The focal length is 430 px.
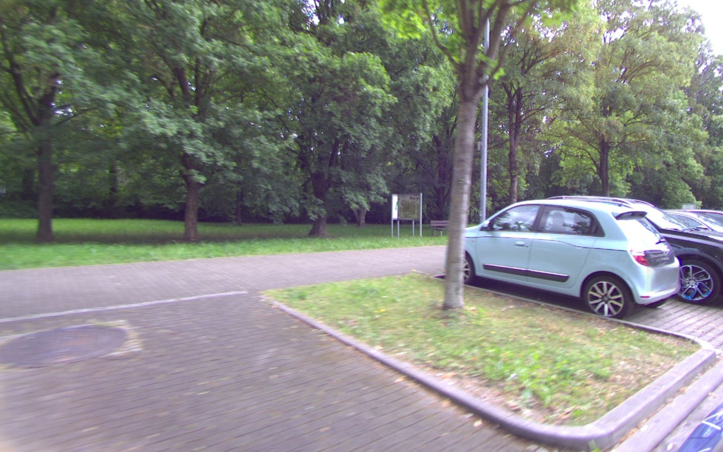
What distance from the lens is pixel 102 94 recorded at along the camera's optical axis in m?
9.39

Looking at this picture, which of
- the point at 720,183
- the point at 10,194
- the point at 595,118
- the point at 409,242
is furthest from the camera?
the point at 720,183

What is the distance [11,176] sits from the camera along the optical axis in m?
29.2

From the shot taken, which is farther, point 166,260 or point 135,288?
point 166,260

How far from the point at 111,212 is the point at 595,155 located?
111 ft

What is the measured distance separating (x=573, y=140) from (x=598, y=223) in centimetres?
2636

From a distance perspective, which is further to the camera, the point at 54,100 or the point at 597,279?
the point at 54,100

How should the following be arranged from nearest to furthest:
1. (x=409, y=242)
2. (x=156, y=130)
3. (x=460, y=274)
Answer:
1. (x=460, y=274)
2. (x=156, y=130)
3. (x=409, y=242)

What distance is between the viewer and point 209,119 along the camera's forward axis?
11.1 meters

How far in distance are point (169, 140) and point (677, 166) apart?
4824cm

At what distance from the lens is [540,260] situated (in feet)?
20.9

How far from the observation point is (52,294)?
5534 mm

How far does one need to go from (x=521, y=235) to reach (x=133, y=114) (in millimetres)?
8631

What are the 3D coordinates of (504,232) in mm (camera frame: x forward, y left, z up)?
(6879, -2337, -97)

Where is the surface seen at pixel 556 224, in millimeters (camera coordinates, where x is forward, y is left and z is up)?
(6296, -2935, 19)

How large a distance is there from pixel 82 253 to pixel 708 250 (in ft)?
35.9

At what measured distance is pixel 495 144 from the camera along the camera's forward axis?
26588mm

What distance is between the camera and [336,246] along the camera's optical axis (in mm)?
11316

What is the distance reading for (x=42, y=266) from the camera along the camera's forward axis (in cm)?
741

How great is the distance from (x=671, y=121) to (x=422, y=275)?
21.5m

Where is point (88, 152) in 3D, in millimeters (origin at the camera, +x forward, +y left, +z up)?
(11101, 7008, 1839)

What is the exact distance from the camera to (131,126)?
9.47 m

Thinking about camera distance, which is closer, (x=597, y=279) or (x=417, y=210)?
(x=597, y=279)
